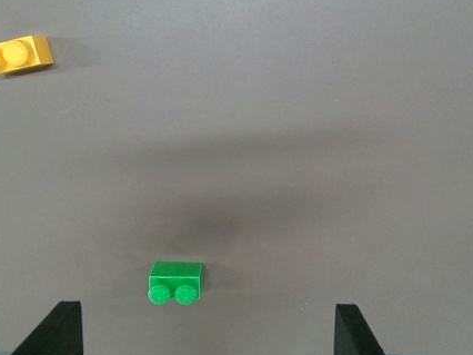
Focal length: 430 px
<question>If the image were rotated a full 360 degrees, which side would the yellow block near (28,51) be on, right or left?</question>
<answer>Left.</answer>
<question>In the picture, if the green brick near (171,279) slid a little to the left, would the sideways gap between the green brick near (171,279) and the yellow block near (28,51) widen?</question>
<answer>No.</answer>
